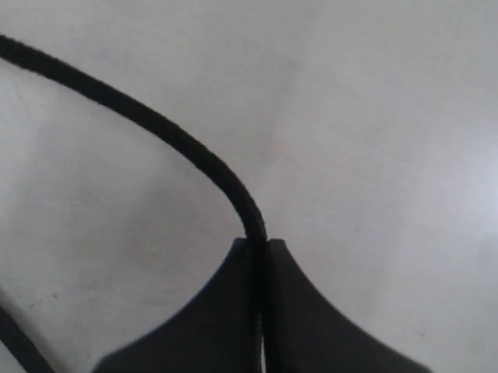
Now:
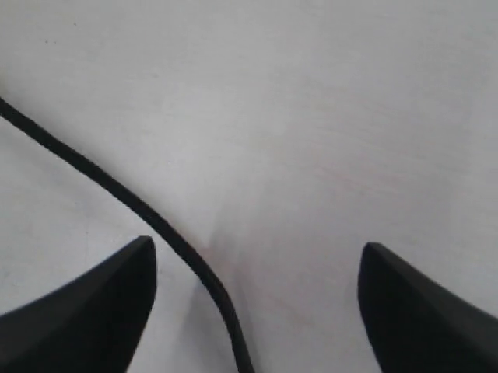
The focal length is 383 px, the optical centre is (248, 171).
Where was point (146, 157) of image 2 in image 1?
[76, 152]
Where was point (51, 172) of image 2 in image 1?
out of view
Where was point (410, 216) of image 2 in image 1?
[361, 212]
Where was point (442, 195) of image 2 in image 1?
[388, 190]
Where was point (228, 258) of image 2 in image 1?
[184, 270]
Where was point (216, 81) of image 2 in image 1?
[171, 52]
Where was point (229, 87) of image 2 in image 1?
[188, 62]
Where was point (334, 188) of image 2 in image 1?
[298, 187]
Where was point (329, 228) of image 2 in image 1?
[290, 229]
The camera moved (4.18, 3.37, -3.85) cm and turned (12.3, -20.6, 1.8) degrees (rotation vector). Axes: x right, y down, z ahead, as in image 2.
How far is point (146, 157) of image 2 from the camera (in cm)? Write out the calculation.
Same point in image 1: (76, 152)
Lens distortion: small
Corrected for the turn = (76, 152) rotated by (-12.3, 20.6, -1.8) degrees = (224, 237)
Shift in y = 237 - 157 = 80 px
Pixels from centre = 237 - 171 = 66 px
Depth = (focal length * move down - pixels from centre * move ahead) / shift = (383 * 3.37 - 66 * (-3.85)) / 80 = (1290.71 - (-254.1)) / 80 = 1544.81 / 80 = 19.3 cm
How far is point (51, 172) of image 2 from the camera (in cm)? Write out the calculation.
Same point in image 1: out of view, so can't triangulate
Depth ≈ 19.1 cm
